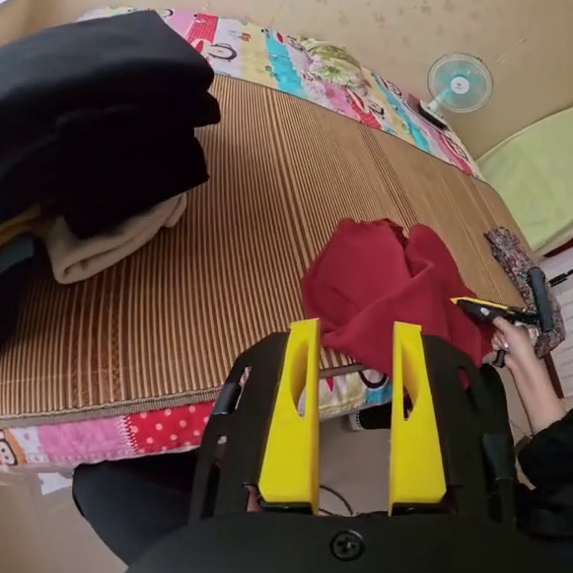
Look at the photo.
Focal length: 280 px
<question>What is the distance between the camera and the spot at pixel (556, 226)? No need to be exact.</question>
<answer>~1492 mm</answer>
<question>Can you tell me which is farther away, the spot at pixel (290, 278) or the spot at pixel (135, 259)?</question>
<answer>the spot at pixel (290, 278)</answer>
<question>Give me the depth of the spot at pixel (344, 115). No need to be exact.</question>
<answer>~926 mm</answer>
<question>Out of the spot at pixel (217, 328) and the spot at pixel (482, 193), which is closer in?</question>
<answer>the spot at pixel (217, 328)</answer>
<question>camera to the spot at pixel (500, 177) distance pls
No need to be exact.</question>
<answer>~1899 mm</answer>
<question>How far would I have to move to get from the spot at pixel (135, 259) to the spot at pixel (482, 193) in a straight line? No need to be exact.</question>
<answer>~1488 mm</answer>
